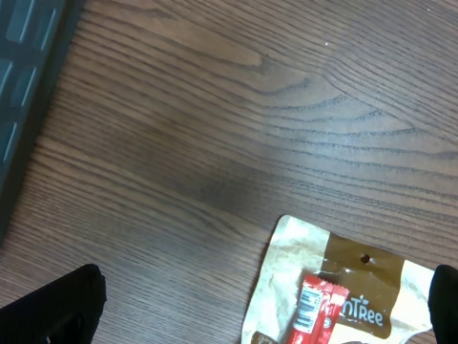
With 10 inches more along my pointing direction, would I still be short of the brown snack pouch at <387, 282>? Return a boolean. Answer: False
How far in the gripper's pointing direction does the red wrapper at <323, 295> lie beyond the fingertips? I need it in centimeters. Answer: 10 centimeters.
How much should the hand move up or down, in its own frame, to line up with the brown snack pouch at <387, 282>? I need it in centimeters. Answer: 12 centimeters down.
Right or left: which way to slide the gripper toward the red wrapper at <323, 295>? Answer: Right.
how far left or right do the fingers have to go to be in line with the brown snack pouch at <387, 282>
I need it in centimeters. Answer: 10 centimeters to the right.
